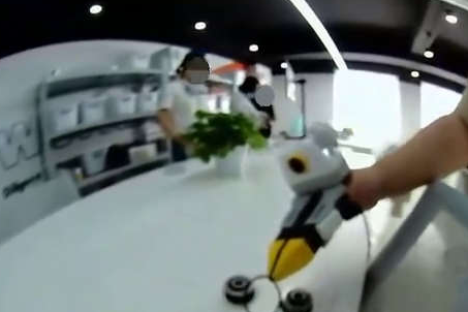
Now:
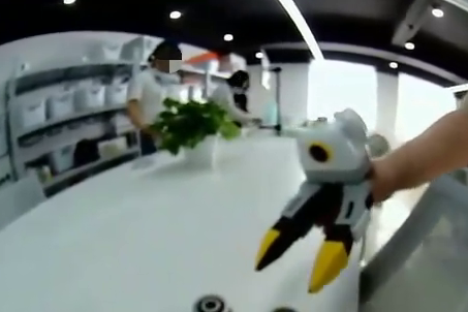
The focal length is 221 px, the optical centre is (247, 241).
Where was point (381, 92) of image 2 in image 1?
[404, 102]
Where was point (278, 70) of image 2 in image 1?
[303, 82]
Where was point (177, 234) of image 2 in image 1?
[210, 230]
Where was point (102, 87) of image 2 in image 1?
[133, 95]
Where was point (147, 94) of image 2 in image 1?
[177, 104]
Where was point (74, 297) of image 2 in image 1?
[117, 277]
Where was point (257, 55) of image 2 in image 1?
[282, 65]
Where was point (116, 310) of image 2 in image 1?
[156, 287]
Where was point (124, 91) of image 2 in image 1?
[154, 99]
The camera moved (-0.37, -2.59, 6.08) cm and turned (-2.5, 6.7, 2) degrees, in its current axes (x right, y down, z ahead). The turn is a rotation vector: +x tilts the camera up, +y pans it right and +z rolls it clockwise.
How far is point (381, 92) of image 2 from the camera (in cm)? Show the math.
Same point in image 1: (404, 102)
Lens distortion: too large to triangulate
Depth by eye: about 342.1 cm
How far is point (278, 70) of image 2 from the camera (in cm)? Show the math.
Same point in image 1: (303, 82)
Lens distortion: too large to triangulate
Depth by eye: about 160.3 cm
